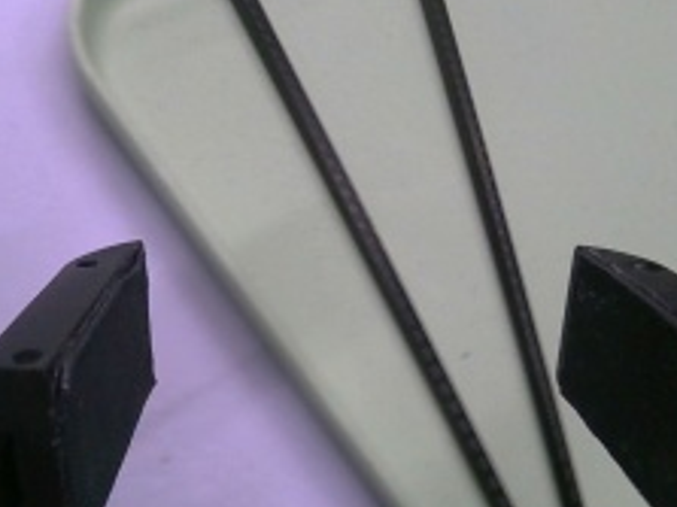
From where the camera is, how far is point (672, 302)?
86mm

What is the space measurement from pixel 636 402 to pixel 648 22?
0.747 feet

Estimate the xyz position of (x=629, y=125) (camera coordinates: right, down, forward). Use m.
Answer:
(0.101, -0.044, 0.240)

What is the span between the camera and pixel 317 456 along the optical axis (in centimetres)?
15.5

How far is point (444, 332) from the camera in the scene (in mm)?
176

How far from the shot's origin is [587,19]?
257mm

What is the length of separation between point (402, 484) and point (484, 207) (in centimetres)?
8.5

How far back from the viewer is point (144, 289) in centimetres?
10.2

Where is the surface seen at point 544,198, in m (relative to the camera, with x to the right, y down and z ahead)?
(0.063, -0.017, 0.210)

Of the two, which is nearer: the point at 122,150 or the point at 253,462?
the point at 253,462

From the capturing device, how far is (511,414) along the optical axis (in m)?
0.172

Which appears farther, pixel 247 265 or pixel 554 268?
pixel 554 268

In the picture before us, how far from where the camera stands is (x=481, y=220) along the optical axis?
0.644 ft

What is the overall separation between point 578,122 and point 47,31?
17.0 centimetres

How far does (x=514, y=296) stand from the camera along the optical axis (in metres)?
0.187

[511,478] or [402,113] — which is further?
[402,113]

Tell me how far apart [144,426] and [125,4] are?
11.7cm

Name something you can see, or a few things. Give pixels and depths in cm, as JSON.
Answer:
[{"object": "chopsticks", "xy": [362, 226], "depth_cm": 17.9}]
